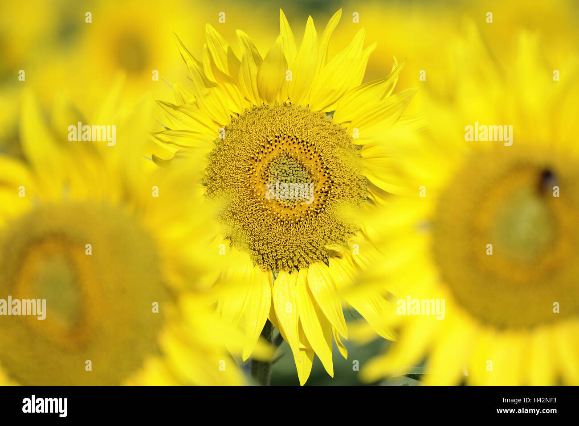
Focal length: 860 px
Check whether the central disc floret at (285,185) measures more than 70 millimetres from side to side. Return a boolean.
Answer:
true
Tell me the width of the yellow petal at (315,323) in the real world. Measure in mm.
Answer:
Around 14 millimetres, I'd say.
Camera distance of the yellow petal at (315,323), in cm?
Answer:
That's 48.0 centimetres.
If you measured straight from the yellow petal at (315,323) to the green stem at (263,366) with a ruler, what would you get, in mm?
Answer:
Somewhere around 40 millimetres.
